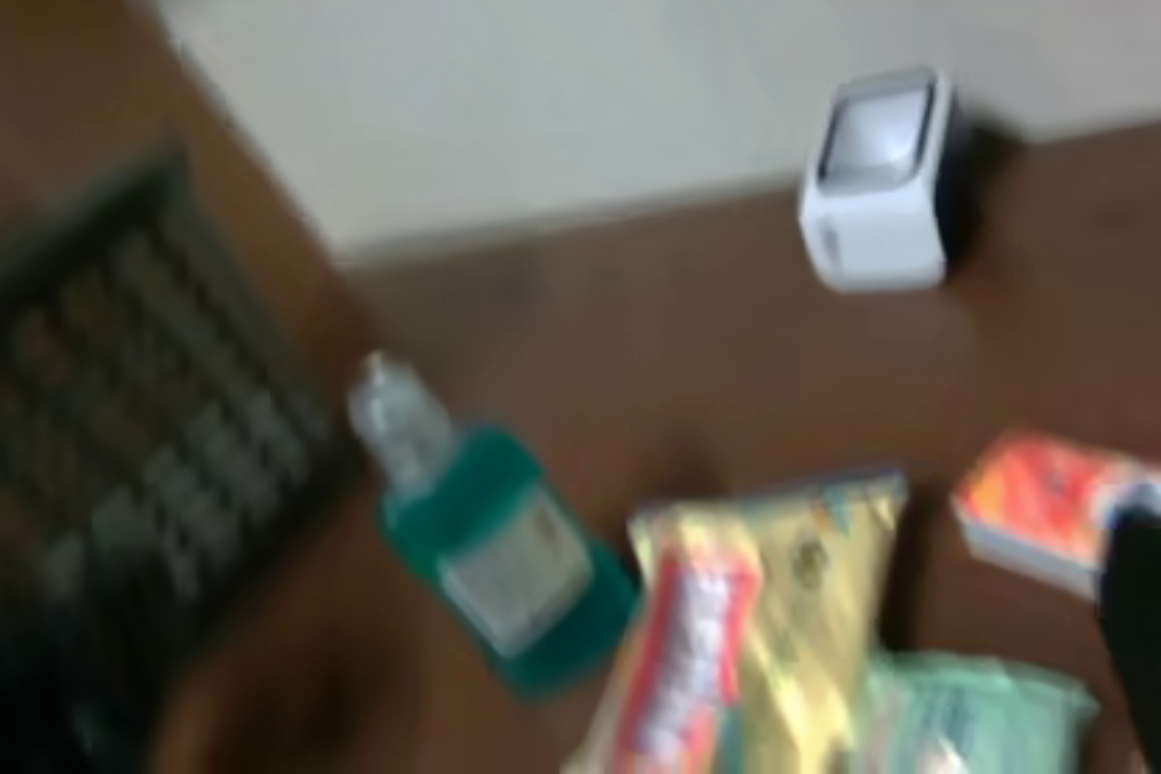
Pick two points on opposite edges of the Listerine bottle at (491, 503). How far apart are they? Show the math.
Physical size ~ 6.7 cm
Edge pixels: (415, 569), (535, 466)
Size in pixels = sqrt((535 - 415)**2 + (569 - 466)**2) = 158 px
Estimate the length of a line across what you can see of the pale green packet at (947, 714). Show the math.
Physical size ~ 7.4 cm
Edge pixels: (861, 714), (1092, 714)
Size in pixels = 1092 - 861 = 231 px
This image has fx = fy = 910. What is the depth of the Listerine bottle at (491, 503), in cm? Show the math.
Distance = focal length * physical size / size in pixels = 910 * 6.7 / 158 = 38.6 cm
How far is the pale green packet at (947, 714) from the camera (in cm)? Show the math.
Distance = focal length * physical size / size in pixels = 910 * 7.4 / 231 = 29.2 cm
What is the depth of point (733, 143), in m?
0.74
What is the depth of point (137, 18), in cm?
98.6
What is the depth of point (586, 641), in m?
0.42
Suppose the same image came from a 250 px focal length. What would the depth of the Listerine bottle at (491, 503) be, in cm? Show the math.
Distance = focal length * physical size / size in pixels = 250 * 6.7 / 158 = 10.6 cm
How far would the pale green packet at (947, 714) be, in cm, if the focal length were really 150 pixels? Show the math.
Distance = focal length * physical size / size in pixels = 150 * 7.4 / 231 = 4.8 cm
